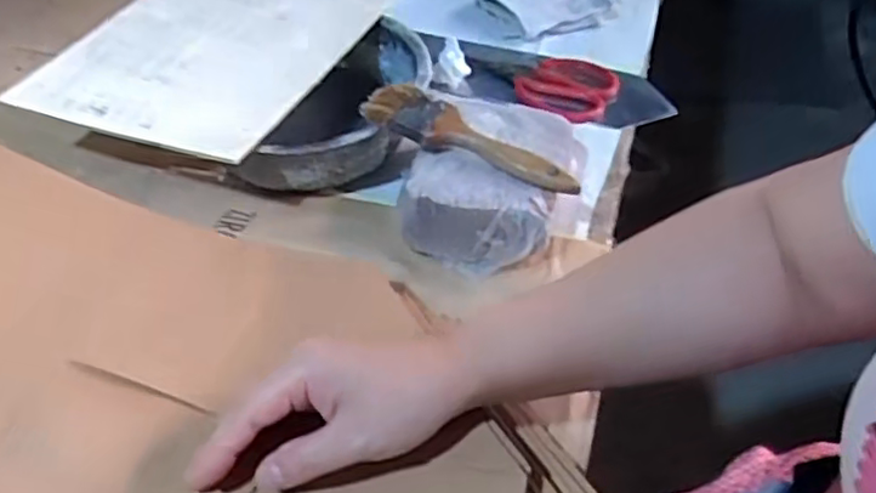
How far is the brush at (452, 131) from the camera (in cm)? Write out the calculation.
Opposite edges: (372, 92), (578, 194)
Physical size across the view: about 17.6 cm
Apparent size = sqrt((578 - 372)^2 + (194 - 92)^2) = 230 px
Focal length: about 740 px
Distance = focal length * physical size / apparent size = 740 * 17.6 / 230 = 56.6 cm
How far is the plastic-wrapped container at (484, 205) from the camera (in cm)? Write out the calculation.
Opposite edges: (402, 185), (545, 245)
Physical size across the view: about 12.1 cm
Apparent size = sqrt((545 - 402)^2 + (245 - 185)^2) = 155 px
Distance = focal length * physical size / apparent size = 740 * 12.1 / 155 = 57.8 cm
